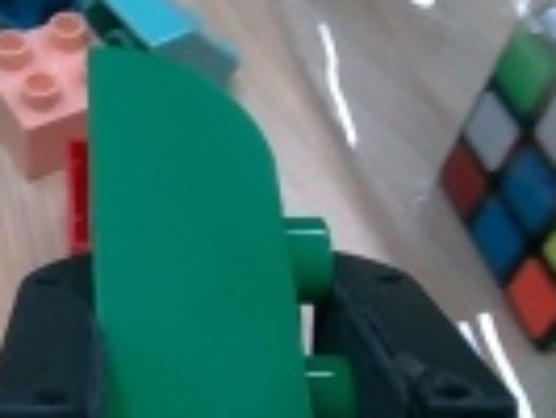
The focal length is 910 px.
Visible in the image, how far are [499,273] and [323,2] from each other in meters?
0.109

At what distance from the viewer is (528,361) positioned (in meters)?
0.220

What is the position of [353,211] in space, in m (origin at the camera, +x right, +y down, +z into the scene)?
(0.018, 0.001, 0.239)

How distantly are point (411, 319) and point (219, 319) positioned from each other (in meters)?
0.019

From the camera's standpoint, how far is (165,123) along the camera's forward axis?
0.106 meters

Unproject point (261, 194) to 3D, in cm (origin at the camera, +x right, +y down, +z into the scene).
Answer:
(-0.2, -0.1, 10.0)

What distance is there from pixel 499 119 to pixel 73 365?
16.2 cm

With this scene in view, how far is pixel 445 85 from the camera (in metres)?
0.277

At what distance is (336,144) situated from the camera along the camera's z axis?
25.3 cm

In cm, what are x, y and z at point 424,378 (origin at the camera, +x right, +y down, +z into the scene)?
(1.2, 1.4, 7.8)

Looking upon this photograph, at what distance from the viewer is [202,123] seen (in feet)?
0.350

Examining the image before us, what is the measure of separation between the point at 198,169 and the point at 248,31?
7.20 inches

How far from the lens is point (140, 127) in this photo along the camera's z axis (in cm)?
10.4

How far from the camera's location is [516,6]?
30.9 cm

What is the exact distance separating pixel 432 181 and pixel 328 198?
30 millimetres

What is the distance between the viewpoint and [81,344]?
0.080 metres

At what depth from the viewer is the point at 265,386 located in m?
0.087

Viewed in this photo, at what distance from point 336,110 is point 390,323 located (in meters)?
0.176
